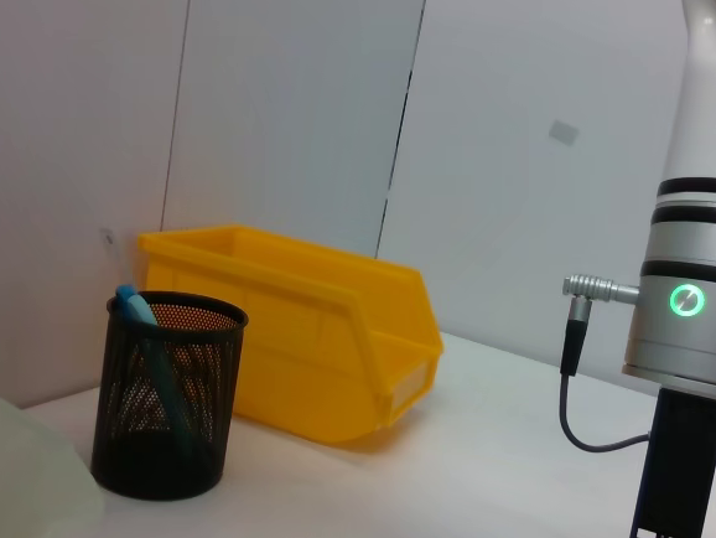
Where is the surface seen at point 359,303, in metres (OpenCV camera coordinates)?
(0.001, 0.023, 0.510)

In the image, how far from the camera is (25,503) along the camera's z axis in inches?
13.99

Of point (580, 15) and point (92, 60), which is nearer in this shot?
point (92, 60)

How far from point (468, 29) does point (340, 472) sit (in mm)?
587

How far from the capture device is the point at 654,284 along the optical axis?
29.2 centimetres

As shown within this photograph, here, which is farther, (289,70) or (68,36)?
(289,70)

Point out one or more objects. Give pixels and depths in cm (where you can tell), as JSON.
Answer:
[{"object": "black mesh pen holder", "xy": [166, 396]}, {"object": "yellow bin", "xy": [310, 336], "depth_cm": 53.0}, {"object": "green ring light", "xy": [686, 300]}]

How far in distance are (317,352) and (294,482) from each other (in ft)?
0.30

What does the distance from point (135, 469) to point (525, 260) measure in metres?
0.58

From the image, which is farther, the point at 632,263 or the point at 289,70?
the point at 632,263

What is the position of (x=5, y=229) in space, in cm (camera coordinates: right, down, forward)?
(-22.2, -2.5, 48.1)

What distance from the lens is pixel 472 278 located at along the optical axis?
92.4 centimetres

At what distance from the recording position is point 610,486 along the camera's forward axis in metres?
0.57

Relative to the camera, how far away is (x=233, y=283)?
546 mm

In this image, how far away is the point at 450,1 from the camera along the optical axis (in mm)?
902

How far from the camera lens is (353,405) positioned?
52.8 cm

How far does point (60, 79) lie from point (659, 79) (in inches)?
24.10

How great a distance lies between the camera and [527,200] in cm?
88.7
